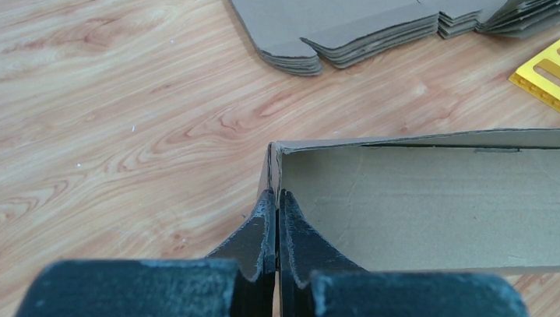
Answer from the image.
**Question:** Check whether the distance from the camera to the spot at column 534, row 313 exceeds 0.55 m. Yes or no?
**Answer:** no

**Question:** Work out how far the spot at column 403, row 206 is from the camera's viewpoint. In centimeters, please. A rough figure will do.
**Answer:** 16 cm

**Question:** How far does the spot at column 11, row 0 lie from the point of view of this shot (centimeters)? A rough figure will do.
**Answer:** 42 cm

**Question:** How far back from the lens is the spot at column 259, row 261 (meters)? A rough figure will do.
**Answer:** 0.08 m

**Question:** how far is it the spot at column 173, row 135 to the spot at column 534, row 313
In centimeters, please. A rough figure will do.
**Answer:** 40 cm

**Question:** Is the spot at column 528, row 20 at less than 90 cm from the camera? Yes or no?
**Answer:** yes

